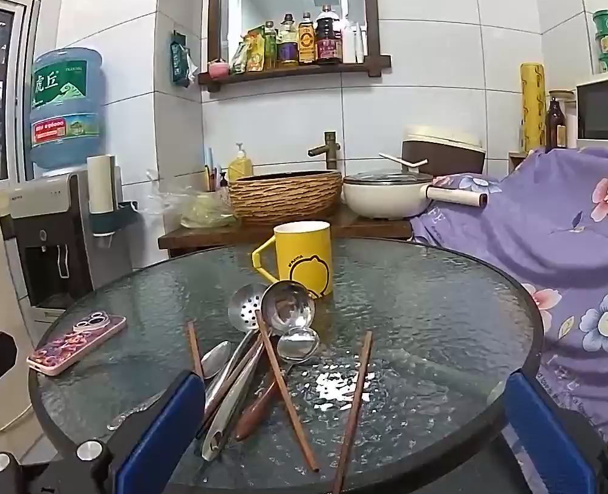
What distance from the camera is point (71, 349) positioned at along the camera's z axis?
0.41m

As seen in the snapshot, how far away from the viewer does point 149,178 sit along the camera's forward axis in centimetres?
115.9

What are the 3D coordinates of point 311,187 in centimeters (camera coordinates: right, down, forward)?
(2.2, -17.9, 110.8)

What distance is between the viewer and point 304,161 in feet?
4.88

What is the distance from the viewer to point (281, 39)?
1.31 m

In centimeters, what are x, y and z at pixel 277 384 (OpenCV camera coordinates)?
(-2.7, 12.7, 33.0)

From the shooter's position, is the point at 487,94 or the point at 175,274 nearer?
the point at 175,274

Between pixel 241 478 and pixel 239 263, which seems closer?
pixel 241 478

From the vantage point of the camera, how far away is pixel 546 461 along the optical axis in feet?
0.23

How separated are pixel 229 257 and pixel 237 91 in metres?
0.93

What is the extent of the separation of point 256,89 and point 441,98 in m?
0.75

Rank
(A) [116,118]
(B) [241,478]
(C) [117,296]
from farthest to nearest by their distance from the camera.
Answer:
(A) [116,118]
(C) [117,296]
(B) [241,478]

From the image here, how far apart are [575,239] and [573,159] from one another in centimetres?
34.8

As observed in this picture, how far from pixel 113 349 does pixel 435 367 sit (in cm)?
39.6

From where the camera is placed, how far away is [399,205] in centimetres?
104.0

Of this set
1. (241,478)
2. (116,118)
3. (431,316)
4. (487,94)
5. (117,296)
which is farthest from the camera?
(487,94)

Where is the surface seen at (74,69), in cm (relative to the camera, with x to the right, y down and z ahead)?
(-73.3, -55.1, 90.6)

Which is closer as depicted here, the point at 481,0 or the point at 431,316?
the point at 431,316

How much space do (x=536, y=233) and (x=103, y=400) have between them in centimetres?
93.1

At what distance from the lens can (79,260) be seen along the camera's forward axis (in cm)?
97.3

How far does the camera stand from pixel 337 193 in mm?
1205

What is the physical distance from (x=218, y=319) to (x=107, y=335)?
16.6 cm

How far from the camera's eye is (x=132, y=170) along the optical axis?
3.840ft
